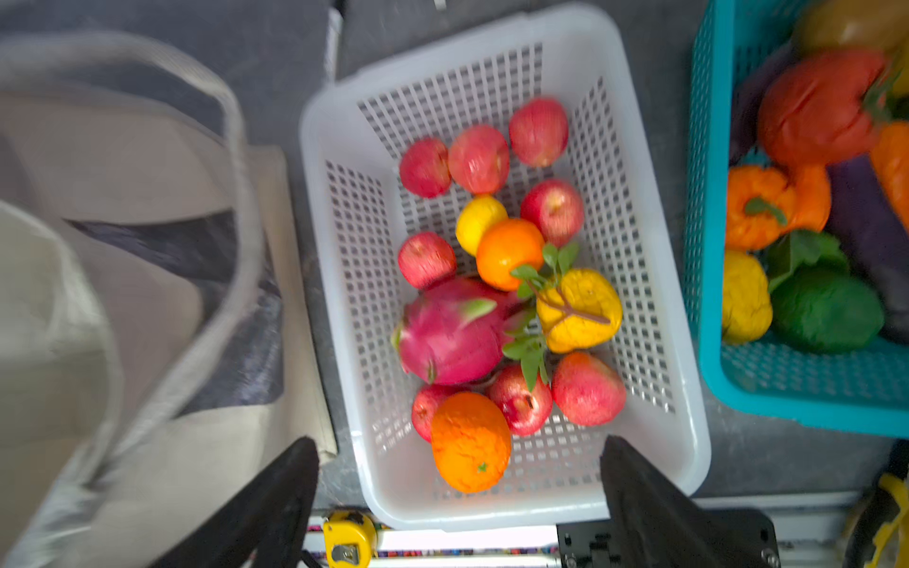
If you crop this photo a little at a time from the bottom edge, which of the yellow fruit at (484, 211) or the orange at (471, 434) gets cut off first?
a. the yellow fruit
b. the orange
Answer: b
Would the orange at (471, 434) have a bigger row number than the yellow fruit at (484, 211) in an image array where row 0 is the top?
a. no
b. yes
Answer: b
